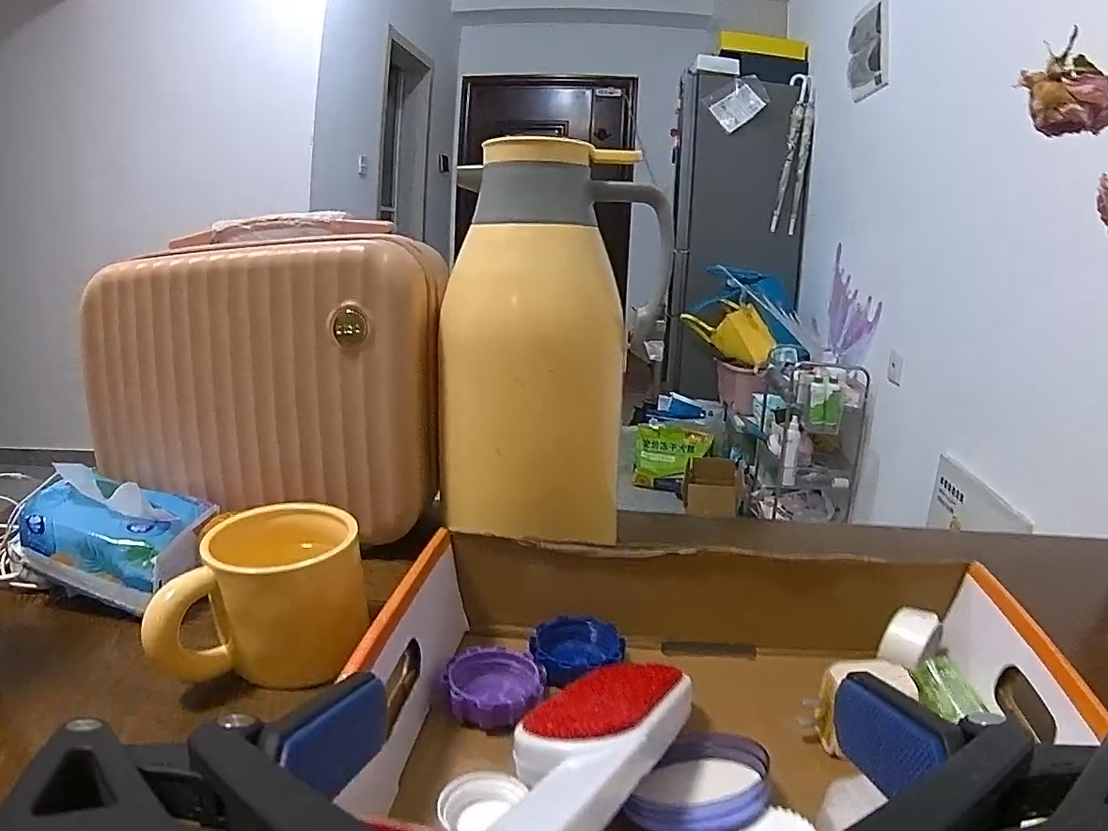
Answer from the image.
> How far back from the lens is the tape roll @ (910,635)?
~37.4 centimeters.
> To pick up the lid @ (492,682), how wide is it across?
~5.0 centimeters.
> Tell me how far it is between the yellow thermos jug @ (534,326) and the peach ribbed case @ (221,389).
~24.1 centimeters.
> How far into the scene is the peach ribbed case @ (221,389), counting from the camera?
~46.2 centimeters.
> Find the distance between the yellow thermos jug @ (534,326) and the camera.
~46.2 centimeters.
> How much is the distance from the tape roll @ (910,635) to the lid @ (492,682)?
~23.5 centimeters.
